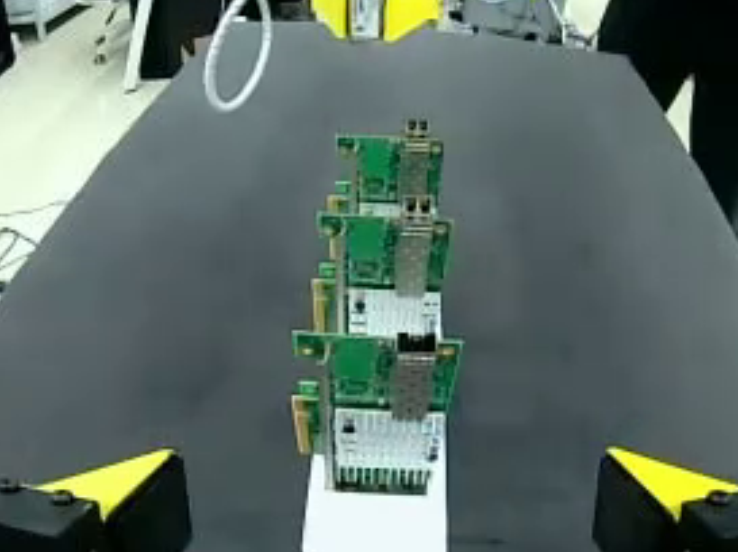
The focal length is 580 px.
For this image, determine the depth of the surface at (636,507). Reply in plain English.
The camera is 0.09 meters from the surface at (636,507).

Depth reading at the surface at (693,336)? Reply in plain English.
It's 0.40 meters away.

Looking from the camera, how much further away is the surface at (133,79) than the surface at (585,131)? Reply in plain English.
Around 1.84 meters deeper.

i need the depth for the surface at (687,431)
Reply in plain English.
I'd say 0.34 meters.

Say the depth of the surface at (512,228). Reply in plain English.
Looks like 0.50 meters.

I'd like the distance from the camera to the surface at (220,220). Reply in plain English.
It's roughly 0.51 meters from the lens.

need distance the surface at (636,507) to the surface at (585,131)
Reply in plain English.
I'd say 0.62 meters.

